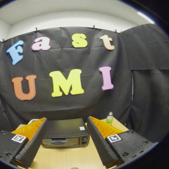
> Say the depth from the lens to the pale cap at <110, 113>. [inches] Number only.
26.2
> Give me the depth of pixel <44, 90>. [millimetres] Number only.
770
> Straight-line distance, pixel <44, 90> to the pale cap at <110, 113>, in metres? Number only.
0.715
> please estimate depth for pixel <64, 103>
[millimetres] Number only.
824
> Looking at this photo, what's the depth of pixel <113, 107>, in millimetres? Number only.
985
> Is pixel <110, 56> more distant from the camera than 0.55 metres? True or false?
True.
